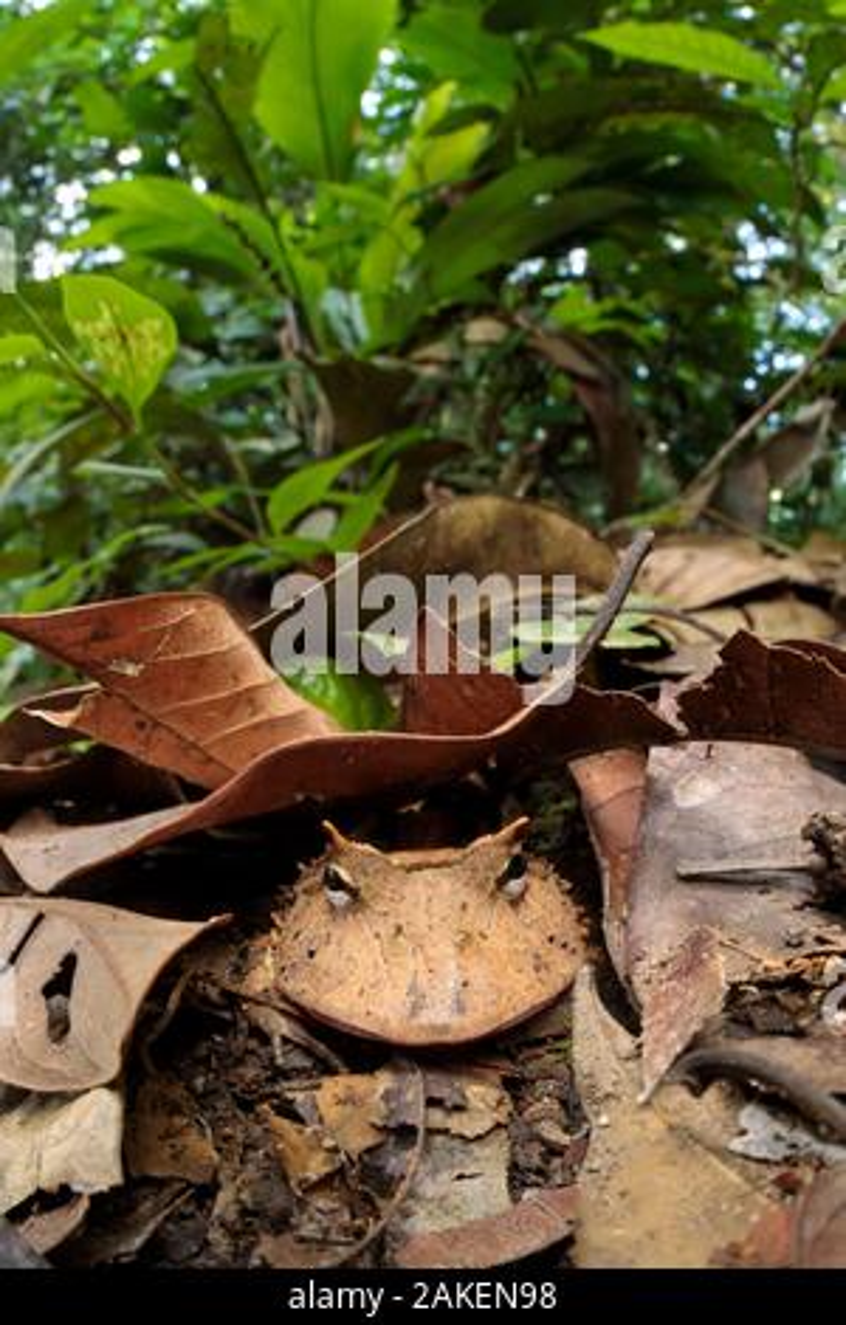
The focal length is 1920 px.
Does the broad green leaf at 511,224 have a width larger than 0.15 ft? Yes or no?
yes
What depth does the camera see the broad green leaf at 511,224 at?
~6 ft
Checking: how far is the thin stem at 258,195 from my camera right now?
~6 ft
